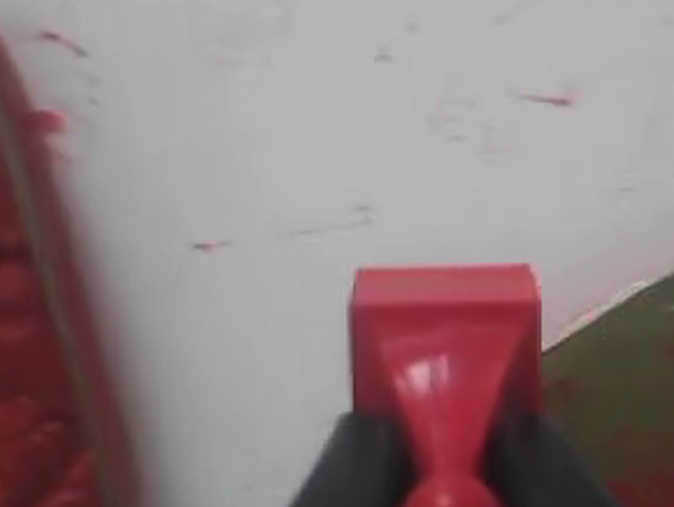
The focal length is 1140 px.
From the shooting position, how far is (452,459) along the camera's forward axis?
109 millimetres

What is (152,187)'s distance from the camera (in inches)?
9.18

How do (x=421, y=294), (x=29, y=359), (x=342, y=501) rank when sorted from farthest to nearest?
(x=29, y=359) > (x=421, y=294) > (x=342, y=501)

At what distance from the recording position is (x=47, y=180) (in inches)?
8.99

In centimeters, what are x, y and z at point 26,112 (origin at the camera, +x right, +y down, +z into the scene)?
(-6.0, -2.7, 22.9)

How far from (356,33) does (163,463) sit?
0.10 metres

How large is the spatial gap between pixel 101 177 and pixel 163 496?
0.214ft

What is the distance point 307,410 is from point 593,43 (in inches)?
3.72

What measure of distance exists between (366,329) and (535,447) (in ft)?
0.07

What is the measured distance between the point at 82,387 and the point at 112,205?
0.119ft

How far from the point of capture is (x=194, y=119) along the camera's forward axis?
23.2cm

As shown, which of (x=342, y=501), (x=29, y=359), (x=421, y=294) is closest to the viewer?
(x=342, y=501)

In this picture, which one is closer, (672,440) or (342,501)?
(342,501)

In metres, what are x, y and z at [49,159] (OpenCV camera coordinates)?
(-0.056, -0.019, 0.233)

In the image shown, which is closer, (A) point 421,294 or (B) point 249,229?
(A) point 421,294

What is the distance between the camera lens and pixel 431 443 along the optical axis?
11.0 centimetres

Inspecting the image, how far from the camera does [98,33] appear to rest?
23.2cm

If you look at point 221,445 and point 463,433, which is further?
point 221,445

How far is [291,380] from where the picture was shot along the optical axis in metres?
0.23

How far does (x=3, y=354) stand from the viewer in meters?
0.23

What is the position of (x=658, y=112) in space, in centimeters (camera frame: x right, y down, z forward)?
(6.5, -2.9, 22.8)

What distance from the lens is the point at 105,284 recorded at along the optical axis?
0.771 feet
